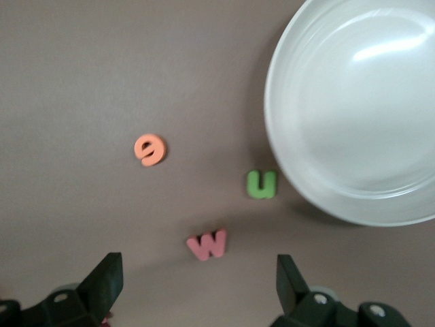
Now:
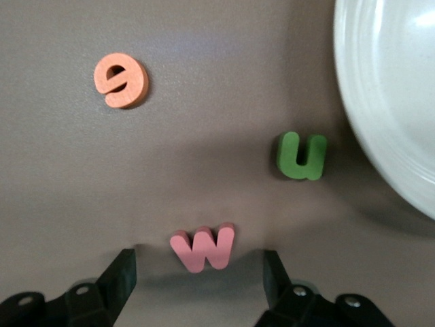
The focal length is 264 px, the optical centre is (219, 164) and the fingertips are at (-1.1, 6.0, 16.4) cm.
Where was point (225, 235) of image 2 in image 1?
[220, 236]
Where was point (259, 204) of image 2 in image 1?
[239, 215]
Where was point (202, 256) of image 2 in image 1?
[207, 250]
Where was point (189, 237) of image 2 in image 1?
[198, 238]
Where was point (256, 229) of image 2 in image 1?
[239, 230]
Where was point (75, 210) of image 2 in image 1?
[125, 228]
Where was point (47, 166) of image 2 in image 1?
[107, 202]
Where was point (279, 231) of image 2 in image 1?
[252, 231]
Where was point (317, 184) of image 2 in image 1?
[272, 200]
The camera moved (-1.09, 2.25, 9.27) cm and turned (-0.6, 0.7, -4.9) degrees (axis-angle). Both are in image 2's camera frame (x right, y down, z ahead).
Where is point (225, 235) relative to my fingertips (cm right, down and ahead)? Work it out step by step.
In image 1: (220, 236)
Lens distortion: small
With the camera's turn undone = (220, 236) rotated by (0.6, -0.7, 4.9) degrees = (211, 233)
Disparity in x = 211 - 225 = -14 px
Pixels from centre = 211 - 219 = -8 px
Depth = (focal length * move right - pixels from centre * move ahead) / disparity = (264 * (-1.09) - (-8) * 9.27) / (-14) = (-287.76 - (-74.16)) / (-14) = -213.6 / (-14) = 15.3 cm
Right of the camera = (x - centre x) * depth / focal length = (225 - 219) * 15.3 / 264 = 0.3 cm
Down from the camera = (y - centre y) * depth / focal length = (235 - 164) * 15.3 / 264 = 4.1 cm
From the fingertips = (right, down, depth) - fingertips = (0.3, 4.1, 15.3) - (-1.1, 6.0, 16.4) = (1.4, -1.9, -1.1) cm
Between the fingers? no
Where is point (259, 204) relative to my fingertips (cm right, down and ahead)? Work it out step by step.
In image 1: (239, 215)
Lens distortion: small
With the camera's turn undone = (239, 215) rotated by (0.6, -0.7, 4.9) degrees = (231, 213)
Disparity in x = 231 - 259 = -28 px
Pixels from centre = 231 - 219 = 12 px
Depth = (focal length * move right - pixels from centre * move ahead) / disparity = (264 * (-1.09) - 12 * 9.27) / (-28) = (-287.76 - 111.24) / (-28) = -399 / (-28) = 14.2 cm
Right of the camera = (x - centre x) * depth / focal length = (259 - 219) * 14.2 / 264 = 2.2 cm
Down from the camera = (y - centre y) * depth / focal length = (204 - 164) * 14.2 / 264 = 2.2 cm
From the fingertips = (right, down, depth) - fingertips = (2.2, 2.2, 14.2) - (-1.1, 6.0, 16.4) = (3.3, -3.8, -2.2) cm
Between the fingers? no
